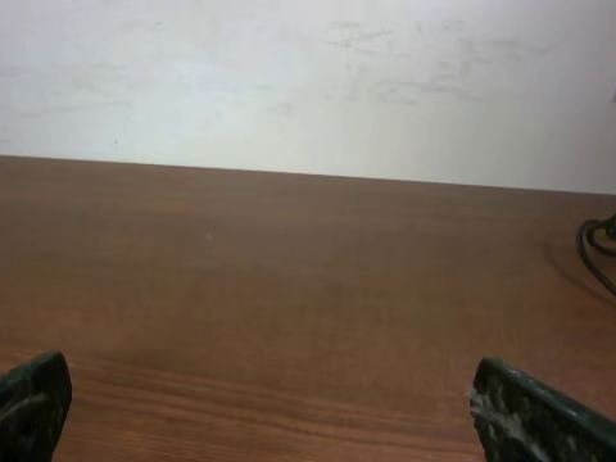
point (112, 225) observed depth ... 477 millimeters
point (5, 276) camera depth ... 382 millimeters
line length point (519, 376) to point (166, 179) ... 579 millimeters
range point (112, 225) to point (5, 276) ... 125 millimeters
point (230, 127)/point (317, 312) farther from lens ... point (230, 127)
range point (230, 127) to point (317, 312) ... 346 millimeters
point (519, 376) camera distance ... 84 millimeters
